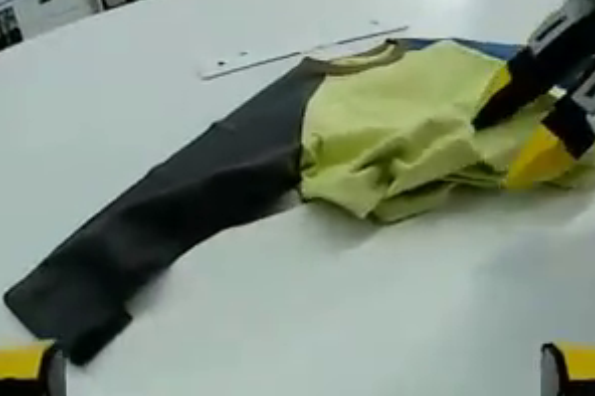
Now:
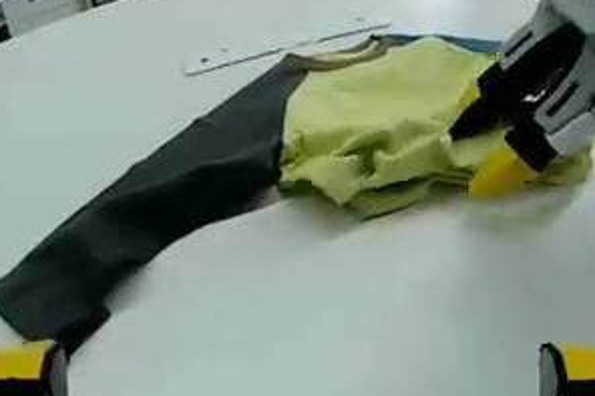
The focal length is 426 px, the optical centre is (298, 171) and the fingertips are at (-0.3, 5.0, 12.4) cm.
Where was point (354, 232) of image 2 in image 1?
[375, 236]
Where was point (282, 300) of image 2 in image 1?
[303, 305]
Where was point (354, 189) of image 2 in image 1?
[374, 200]
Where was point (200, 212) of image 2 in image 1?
[220, 216]
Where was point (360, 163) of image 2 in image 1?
[378, 175]
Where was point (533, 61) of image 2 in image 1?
[564, 47]
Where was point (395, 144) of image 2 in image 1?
[413, 152]
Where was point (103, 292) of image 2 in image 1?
[124, 296]
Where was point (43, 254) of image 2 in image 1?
[60, 258]
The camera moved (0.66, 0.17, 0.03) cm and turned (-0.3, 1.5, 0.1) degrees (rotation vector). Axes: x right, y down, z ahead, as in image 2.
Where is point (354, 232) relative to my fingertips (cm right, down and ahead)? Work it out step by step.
Match in image 1: (375, 236)
Lens distortion: small
Corrected for the turn = (375, 236) rotated by (0.3, -1.5, -0.1) degrees = (364, 233)
Shift in x = 364 - 354 = 10 px
Pixels from centre = 364 - 298 = 66 px
Depth = (focal length · move right - pixels from centre · move ahead) / shift = (426 · 0.66 - 66 · 0.03) / 10 = (281.16 - 1.98) / 10 = 279.18 / 10 = 27.9 cm
Right of the camera = (x - centre x) · depth / focal length = (354 - 298) · 27.9 / 426 = 3.7 cm
Down from the camera = (y - centre y) · depth / focal length = (232 - 171) · 27.9 / 426 = 4.0 cm
Offset = (right, down, depth) - fingertips = (3.7, 4.0, 27.9) - (-0.3, 5.0, 12.4) = (4.0, -1.0, 15.5) cm
Between the fingers? no
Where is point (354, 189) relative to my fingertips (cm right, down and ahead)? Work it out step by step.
Match in image 1: (374, 200)
Lens distortion: small
Corrected for the turn = (374, 200) rotated by (0.3, -1.5, -0.1) degrees = (363, 198)
Shift in x = 363 - 354 = 9 px, too small to triangulate
Estimated depth ≈ 27.2 cm
Right of the camera = (x - centre x) · depth / focal length = (354 - 298) · 27.2 / 426 = 3.6 cm
Down from the camera = (y - centre y) · depth / focal length = (189 - 171) · 27.2 / 426 = 1.1 cm
Offset = (right, down, depth) - fingertips = (3.6, 1.1, 27.2) - (-0.3, 5.0, 12.4) = (3.9, -3.9, 14.8) cm
Between the fingers? no
